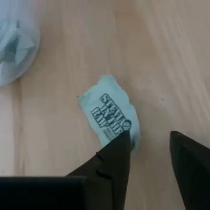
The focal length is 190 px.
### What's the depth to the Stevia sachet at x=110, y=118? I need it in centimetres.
About 12.7 cm from the camera.

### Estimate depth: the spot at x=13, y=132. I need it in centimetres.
16.4 cm, roughly.

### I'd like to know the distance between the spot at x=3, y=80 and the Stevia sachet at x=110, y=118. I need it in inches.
Around 3.8 in, point to point.

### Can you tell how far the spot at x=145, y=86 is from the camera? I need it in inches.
Roughly 5.0 in.

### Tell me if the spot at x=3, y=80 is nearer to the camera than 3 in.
No.

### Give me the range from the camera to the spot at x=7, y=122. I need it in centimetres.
The camera is 16.9 cm from the spot at x=7, y=122.

